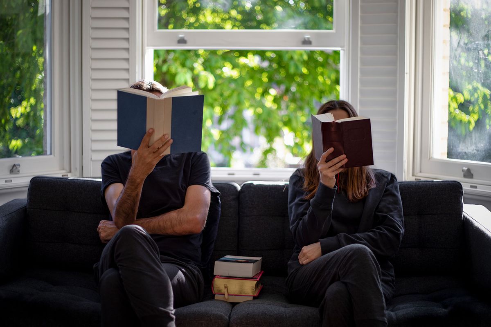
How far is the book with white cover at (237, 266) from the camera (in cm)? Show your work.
Endpoints: (214, 264), (261, 267)
Actual span ~ 19.0 cm
Span in pixels = sqrt((261 - 214)**2 + (267 - 264)**2) = 47 px
Focal length ~ 480 px
Depth = focal length * actual span / span in pixels = 480 * 19.0 / 47 = 194.0 cm
